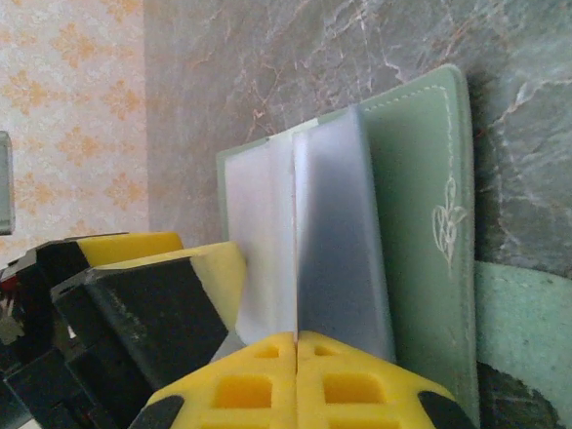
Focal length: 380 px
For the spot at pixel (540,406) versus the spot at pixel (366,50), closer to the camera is the spot at pixel (540,406).
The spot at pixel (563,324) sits seven centimetres from the camera.
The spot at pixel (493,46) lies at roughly seven centimetres from the camera.
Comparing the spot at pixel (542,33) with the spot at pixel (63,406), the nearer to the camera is the spot at pixel (542,33).
